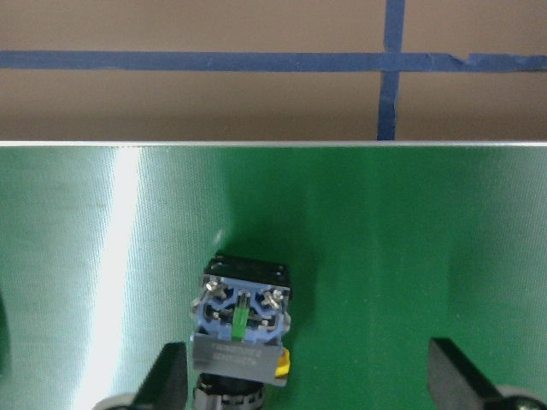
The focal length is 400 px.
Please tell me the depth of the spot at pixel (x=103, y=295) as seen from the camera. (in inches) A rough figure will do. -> The spot at pixel (x=103, y=295) sits about 7 in away.
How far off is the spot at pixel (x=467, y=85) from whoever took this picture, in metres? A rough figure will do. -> Its depth is about 0.22 m.
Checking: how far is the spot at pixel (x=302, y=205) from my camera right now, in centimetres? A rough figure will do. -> I'd say 16 cm.
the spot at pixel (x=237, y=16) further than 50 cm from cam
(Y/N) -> N
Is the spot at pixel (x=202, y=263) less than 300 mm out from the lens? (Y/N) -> Y
